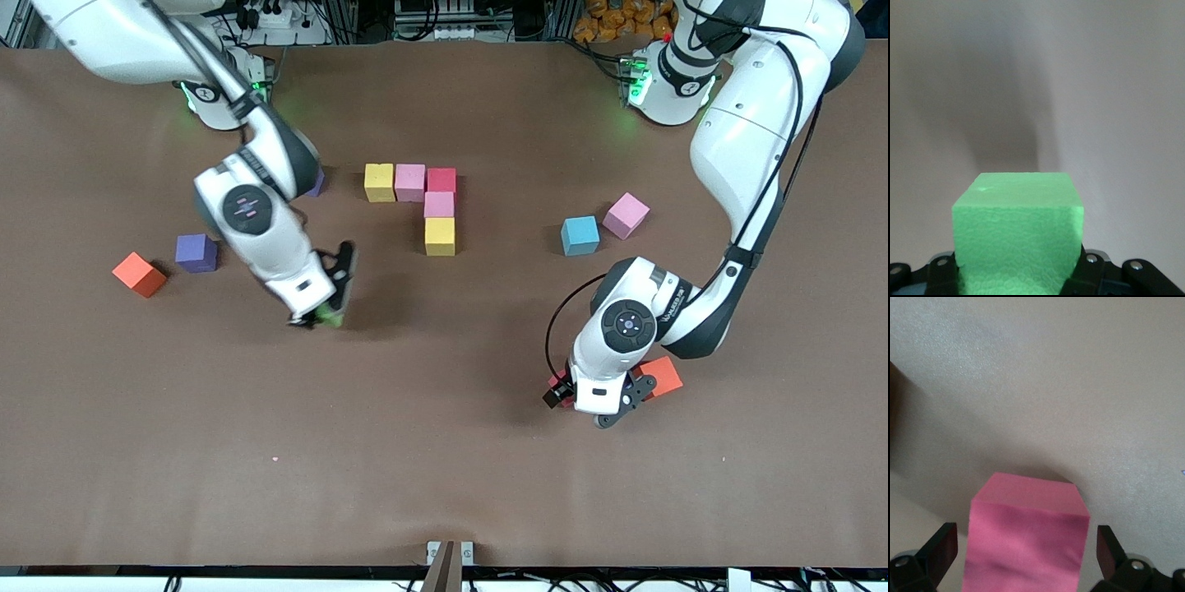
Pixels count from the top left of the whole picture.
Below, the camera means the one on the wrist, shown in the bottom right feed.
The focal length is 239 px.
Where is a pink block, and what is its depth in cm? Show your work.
Position in the image: (1023, 543)
Edges: (969, 531), (1085, 543)
Apparent size = sqrt((1085 - 969)^2 + (543 - 531)^2) = 117 px
Real size ≈ 5.8 cm
Depth = focal length * real size / apparent size = 239 * 5.8 / 117 = 11.8 cm
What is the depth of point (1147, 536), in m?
0.184
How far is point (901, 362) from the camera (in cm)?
16.5
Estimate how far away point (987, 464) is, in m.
0.175
